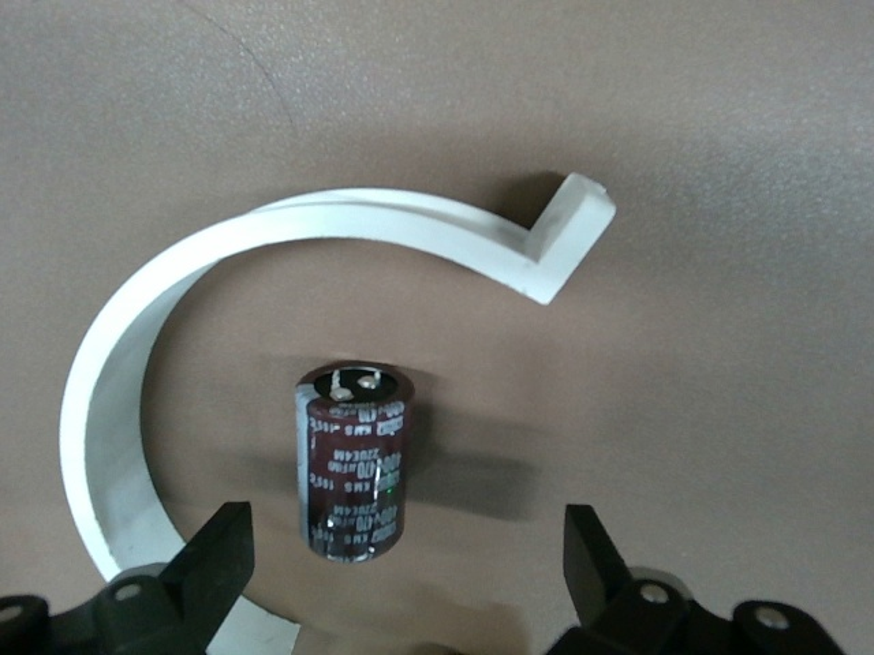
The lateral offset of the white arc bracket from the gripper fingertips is 8.2 cm left.
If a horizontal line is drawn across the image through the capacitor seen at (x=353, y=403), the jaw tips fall below it.
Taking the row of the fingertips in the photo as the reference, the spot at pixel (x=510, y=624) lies below it.
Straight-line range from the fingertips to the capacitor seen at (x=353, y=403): 6.0 cm.
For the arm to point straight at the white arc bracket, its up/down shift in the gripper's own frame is 0.8 cm up.
